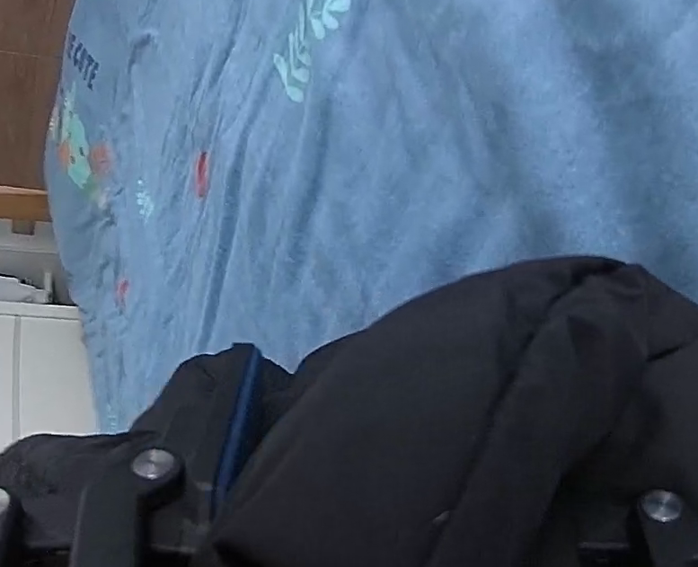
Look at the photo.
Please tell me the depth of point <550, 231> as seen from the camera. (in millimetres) From the viewpoint of this photo, point <550, 231> is 144 mm away.
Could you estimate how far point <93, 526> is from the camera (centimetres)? In this image, the depth of point <93, 526> is roughly 7 cm.
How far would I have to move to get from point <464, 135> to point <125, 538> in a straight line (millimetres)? The real-world distance between point <464, 135> and point <125, 538> is approximately 152 mm.
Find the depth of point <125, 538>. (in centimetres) From the viewpoint of this photo, point <125, 538> is 7 cm away.
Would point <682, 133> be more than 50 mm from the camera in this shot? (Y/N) Y
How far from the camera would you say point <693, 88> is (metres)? Point <693, 88> sits 0.10 m from the camera.
